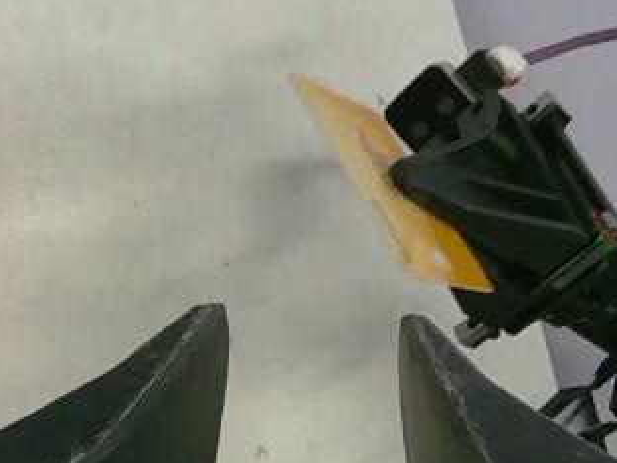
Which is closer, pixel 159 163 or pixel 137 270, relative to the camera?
pixel 137 270

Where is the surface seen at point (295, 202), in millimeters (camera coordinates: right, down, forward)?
(-9, -20, 541)

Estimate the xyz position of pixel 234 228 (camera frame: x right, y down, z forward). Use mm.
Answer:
(-46, -2, 491)

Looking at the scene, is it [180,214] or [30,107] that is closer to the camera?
[30,107]

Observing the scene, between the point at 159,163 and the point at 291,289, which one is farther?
the point at 291,289

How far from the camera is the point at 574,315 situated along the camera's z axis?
0.343 metres

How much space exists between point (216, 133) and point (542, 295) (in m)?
0.263

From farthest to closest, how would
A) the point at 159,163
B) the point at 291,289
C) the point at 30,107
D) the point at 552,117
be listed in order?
1. the point at 291,289
2. the point at 159,163
3. the point at 30,107
4. the point at 552,117

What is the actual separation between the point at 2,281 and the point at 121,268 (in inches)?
2.66

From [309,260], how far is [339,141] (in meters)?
0.298

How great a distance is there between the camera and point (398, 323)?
1.974ft

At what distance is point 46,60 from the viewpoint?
0.414m

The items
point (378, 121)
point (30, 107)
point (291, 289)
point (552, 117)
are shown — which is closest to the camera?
point (378, 121)

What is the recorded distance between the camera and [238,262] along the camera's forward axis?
1.602 feet

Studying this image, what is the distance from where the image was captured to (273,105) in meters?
0.545

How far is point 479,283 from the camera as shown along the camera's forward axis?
259 millimetres

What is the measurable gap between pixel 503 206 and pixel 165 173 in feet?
0.771

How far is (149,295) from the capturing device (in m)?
0.432

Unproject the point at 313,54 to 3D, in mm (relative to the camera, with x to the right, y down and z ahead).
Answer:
(4, -134, 593)

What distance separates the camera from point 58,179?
40.4 centimetres

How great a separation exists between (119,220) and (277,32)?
8.31 inches

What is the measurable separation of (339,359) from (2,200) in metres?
0.256

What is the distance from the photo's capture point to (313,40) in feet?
1.959
